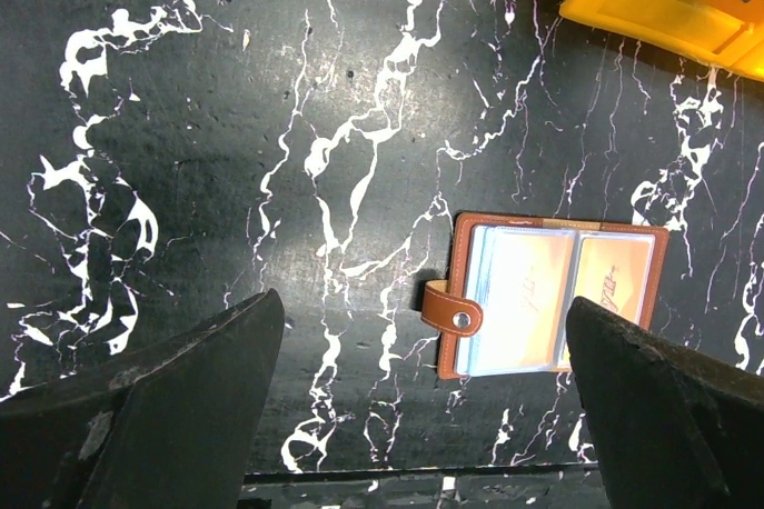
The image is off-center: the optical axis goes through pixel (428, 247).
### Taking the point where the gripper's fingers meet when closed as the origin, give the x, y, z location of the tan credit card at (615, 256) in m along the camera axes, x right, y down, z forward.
(0.126, -0.012, 0.168)

